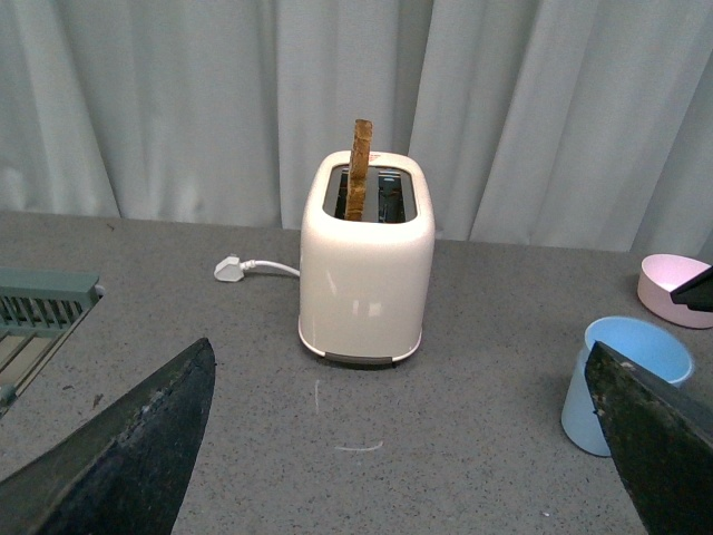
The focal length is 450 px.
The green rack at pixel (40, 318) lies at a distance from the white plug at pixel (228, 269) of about 262 mm.
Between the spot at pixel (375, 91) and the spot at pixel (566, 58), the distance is 245 mm.
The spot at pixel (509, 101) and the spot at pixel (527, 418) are 415 mm apart.
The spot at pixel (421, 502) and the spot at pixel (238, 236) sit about 487 mm from each other.
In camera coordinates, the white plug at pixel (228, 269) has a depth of 594 mm.
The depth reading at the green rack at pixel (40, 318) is 592 mm.
